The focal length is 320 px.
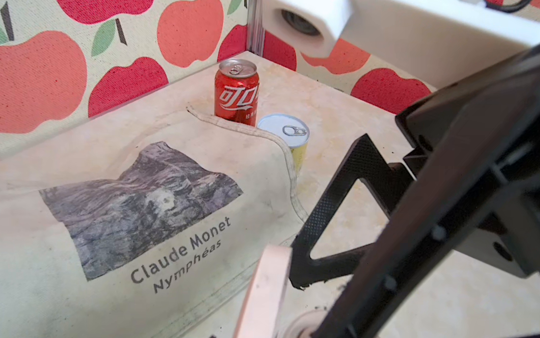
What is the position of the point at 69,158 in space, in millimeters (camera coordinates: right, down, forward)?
(-295, -15, 442)

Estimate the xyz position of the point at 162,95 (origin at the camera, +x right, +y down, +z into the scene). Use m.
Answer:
(-0.209, -0.132, 0.601)

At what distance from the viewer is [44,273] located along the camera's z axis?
22.4 cm

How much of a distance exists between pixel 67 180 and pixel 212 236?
25.0cm

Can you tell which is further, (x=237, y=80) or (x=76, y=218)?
(x=237, y=80)

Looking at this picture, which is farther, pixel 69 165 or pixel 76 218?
pixel 69 165

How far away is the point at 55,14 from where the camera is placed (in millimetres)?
449

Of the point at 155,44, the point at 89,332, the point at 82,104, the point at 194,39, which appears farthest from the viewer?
the point at 194,39

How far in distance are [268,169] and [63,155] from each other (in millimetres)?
310

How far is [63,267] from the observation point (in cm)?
23.3

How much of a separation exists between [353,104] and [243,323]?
0.63 m

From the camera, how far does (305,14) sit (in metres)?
0.11

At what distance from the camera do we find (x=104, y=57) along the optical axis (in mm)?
539

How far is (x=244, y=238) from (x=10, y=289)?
209 mm

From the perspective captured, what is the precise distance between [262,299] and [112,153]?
44.6cm

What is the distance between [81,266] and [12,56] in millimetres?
360

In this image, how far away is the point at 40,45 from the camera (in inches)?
17.58

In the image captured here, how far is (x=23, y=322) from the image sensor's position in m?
0.21

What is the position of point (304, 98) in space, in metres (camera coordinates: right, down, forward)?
(0.063, -0.132, 0.661)

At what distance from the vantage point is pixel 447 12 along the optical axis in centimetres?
10.6

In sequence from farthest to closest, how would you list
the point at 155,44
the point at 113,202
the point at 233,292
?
the point at 155,44 > the point at 233,292 > the point at 113,202

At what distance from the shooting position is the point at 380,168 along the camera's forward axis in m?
0.16

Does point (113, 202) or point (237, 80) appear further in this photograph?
point (237, 80)
